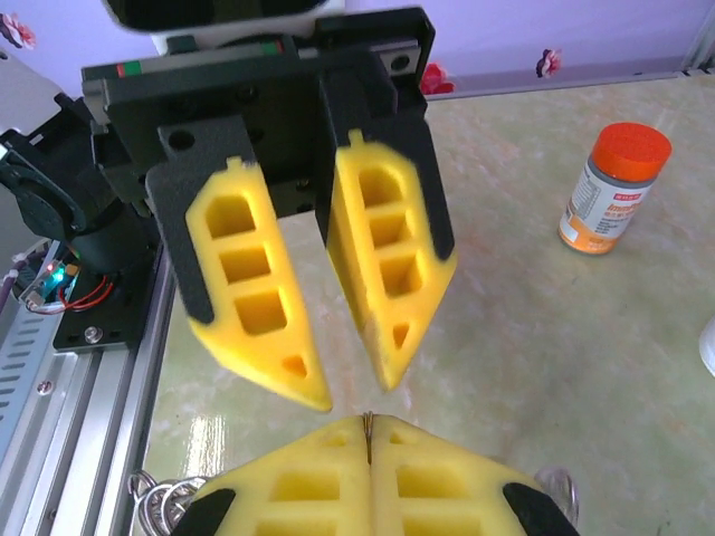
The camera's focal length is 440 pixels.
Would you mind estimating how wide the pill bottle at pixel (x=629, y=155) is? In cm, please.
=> 5.1 centimetres
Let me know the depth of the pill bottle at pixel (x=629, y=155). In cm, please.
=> 32.1 centimetres
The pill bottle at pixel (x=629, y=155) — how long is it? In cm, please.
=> 11.5 centimetres
